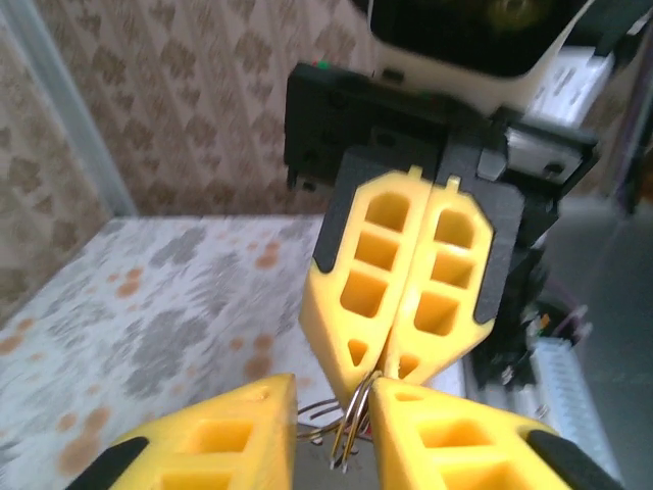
So which is further, the spot at 146,392 or the spot at 393,88?
=> The spot at 146,392 is further.
Is the spot at 96,335 further away from the camera than the spot at 318,332?
=> yep
Guess how far the spot at 621,88 is from the lens. A rough figure will do.
=> Looks like 613 mm.
Could you figure out which of the spot at 283,325 and the spot at 61,305 is farther away?
=> The spot at 61,305 is farther.
The spot at 393,88 from the spot at 96,335, distance? A rough figure will do.
=> Close to 627 mm.
